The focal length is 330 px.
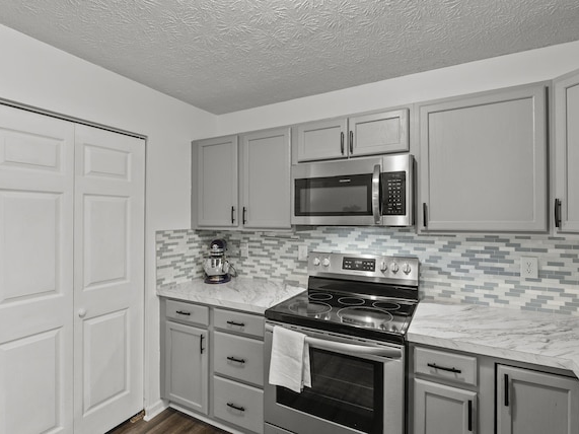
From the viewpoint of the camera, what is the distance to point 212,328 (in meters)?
2.25

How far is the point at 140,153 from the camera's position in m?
2.36

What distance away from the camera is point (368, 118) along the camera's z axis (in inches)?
78.7

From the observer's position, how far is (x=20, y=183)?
5.67 feet

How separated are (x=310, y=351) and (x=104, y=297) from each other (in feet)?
4.54

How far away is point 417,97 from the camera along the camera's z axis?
2128 mm

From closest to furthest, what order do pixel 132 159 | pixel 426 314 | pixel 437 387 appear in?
pixel 437 387 → pixel 426 314 → pixel 132 159

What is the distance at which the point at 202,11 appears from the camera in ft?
4.90

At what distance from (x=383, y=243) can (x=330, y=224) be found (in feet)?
1.49

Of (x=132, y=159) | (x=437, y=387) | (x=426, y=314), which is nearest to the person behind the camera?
(x=437, y=387)

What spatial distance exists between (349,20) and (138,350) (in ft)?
8.19

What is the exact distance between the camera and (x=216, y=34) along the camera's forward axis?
169 centimetres

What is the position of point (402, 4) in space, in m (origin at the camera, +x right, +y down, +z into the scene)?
(0.50, -0.93, 1.42)

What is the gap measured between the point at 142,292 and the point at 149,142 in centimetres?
110

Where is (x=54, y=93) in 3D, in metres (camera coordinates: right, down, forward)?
(-1.32, -0.69, 1.87)

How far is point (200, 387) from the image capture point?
7.53ft

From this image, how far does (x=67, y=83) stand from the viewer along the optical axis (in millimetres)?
1925

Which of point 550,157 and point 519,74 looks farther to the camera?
point 519,74

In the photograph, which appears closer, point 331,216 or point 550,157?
point 550,157

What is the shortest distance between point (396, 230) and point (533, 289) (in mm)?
834

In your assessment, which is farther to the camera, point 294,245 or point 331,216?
point 294,245

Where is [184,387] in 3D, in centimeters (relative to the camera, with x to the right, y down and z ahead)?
(-76, 124, 238)

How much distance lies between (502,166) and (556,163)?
0.71 feet
